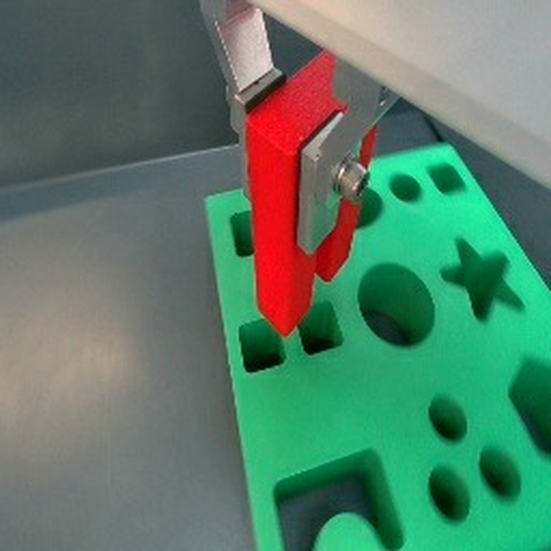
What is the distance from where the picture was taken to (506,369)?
0.21m

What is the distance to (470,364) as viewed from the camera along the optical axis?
21.1 cm

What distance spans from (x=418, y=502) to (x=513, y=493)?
2.18 inches

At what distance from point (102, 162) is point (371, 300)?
297 mm

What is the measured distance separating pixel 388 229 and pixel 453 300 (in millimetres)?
61

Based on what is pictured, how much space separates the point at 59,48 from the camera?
11.70 inches

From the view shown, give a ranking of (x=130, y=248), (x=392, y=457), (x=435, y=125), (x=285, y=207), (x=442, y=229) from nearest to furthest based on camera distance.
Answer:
1. (x=285, y=207)
2. (x=392, y=457)
3. (x=442, y=229)
4. (x=130, y=248)
5. (x=435, y=125)

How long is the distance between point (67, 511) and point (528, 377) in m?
0.31

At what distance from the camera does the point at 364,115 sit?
106mm

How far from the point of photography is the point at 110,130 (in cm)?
34.5

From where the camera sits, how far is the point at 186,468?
22.9 centimetres

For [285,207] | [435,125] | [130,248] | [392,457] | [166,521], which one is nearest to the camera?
[285,207]

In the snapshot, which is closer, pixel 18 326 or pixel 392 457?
pixel 392 457

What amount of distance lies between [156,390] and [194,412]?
3.3cm

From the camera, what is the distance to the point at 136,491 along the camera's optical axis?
8.74 inches

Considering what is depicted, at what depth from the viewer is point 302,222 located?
13.3 centimetres

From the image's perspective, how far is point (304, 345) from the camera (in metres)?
0.26

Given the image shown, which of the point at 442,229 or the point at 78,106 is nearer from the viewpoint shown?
the point at 442,229

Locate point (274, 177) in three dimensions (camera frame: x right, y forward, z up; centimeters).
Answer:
(0.2, 12.8, 2.8)

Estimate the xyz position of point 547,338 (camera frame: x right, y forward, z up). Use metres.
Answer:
(0.184, 0.220, -0.032)

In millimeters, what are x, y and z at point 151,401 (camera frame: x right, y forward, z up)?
(-88, 250, -71)

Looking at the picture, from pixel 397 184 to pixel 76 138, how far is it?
31.7cm
